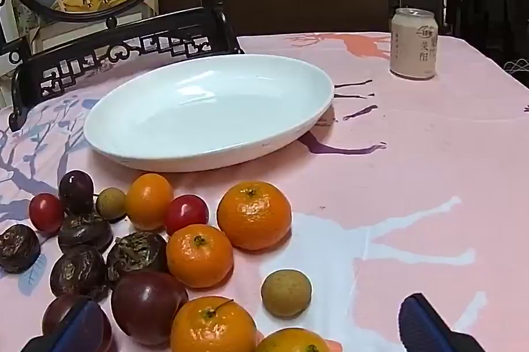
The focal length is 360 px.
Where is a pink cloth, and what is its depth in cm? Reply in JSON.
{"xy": [452, 186], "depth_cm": 23.9}
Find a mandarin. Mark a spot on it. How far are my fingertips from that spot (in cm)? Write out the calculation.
Where the fingertips would meet: pixel (257, 295), depth ≈ 12.9 cm
Mandarin: pixel (253, 212), depth ≈ 20.6 cm
Forward = object depth − fingertip depth = 20.6 − 12.9 = 7.7 cm
Right of the fingertips ≈ -0.1 cm
Down from the fingertips ≈ -2.7 cm
Total distance = √(forward² + right² + down²) = √(7.7² + (-0.1)² + (-2.7)²) = 8.2 cm
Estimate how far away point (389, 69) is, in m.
0.457
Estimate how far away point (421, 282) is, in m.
0.181
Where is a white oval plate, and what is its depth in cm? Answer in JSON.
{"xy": [215, 111], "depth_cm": 37.9}
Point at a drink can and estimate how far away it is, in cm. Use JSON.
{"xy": [413, 43], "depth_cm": 39.1}
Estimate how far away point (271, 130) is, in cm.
32.8
